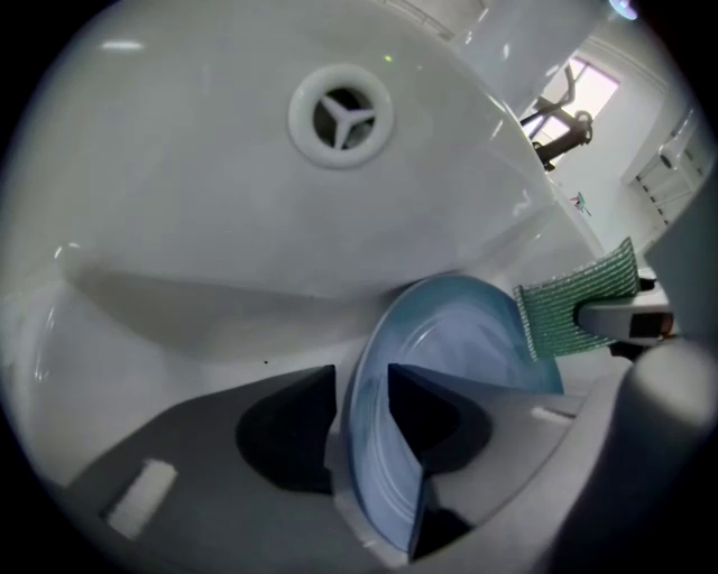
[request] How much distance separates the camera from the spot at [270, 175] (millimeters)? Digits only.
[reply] 36
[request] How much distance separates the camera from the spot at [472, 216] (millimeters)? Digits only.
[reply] 94
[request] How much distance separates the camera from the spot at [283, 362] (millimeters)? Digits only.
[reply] 85
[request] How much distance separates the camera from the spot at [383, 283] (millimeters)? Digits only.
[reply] 108
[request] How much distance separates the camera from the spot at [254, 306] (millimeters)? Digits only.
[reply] 68
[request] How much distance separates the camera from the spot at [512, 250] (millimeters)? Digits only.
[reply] 188
